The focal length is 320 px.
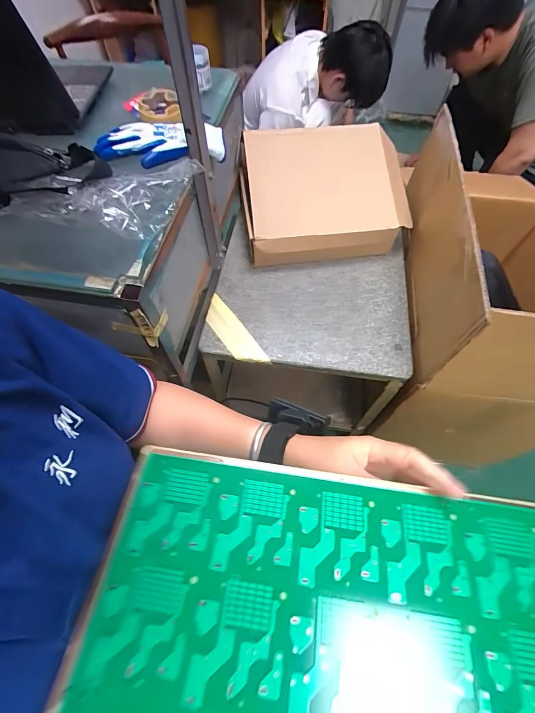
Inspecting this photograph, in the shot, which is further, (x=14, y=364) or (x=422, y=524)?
(x=422, y=524)

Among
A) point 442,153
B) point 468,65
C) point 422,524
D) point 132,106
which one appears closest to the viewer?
point 422,524

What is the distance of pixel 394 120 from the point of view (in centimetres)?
177.7

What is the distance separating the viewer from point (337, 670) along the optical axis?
19.8 cm

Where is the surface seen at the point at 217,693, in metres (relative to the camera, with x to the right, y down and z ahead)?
(-0.030, 0.201, 0.192)

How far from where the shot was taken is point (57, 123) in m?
0.548

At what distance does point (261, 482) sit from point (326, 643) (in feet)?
0.350

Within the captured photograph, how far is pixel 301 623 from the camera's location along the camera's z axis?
21.1cm

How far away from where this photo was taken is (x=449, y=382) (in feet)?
1.849

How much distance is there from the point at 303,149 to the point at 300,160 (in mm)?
32

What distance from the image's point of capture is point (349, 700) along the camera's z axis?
7.55 inches

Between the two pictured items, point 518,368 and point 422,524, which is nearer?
point 422,524

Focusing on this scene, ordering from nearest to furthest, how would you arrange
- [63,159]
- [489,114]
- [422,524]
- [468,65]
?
[422,524] < [63,159] < [468,65] < [489,114]

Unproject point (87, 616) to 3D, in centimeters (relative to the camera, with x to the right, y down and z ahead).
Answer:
(-11.8, 17.1, 21.1)

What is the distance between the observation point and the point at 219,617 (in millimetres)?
213

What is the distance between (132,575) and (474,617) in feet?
0.766

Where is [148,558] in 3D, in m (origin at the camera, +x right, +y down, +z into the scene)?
(-0.085, 0.145, 0.231)

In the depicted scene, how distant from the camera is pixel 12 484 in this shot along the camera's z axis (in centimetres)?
20.3

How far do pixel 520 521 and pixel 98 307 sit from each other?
1.607ft

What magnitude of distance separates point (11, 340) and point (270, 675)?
0.883 feet

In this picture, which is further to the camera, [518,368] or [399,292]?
[399,292]

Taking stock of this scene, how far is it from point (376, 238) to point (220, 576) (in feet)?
2.150

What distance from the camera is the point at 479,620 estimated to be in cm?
21.4
